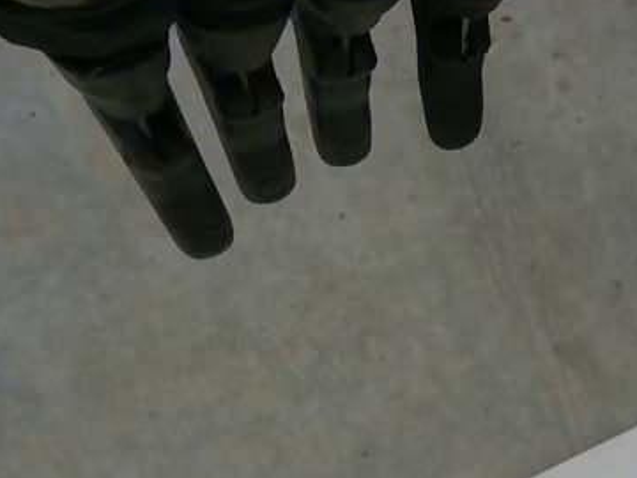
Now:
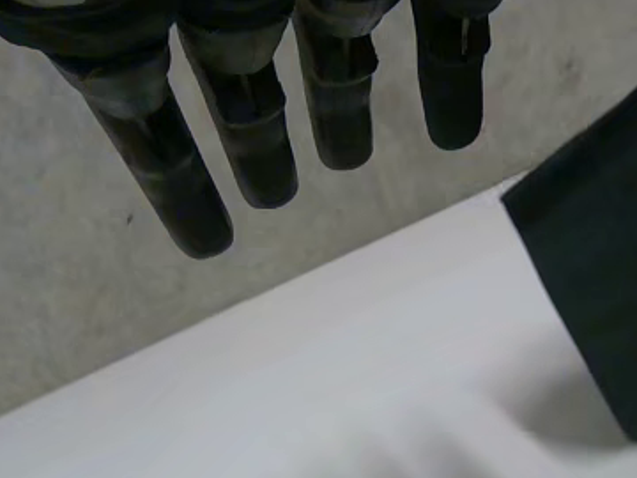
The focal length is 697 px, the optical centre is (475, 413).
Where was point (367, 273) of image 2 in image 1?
out of view
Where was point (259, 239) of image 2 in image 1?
[462, 465]
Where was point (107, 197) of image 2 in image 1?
[349, 438]
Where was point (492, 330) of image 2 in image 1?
out of view
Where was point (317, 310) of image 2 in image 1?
out of view
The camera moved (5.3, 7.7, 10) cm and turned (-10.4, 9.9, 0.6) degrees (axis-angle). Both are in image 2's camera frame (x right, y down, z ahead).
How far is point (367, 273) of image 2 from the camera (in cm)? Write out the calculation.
Match in image 1: out of view, so can't triangulate
Depth by eye ~ 56.5 cm
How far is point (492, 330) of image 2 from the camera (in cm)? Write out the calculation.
Match in image 1: out of view, so can't triangulate
Depth by eye ~ 38.4 cm
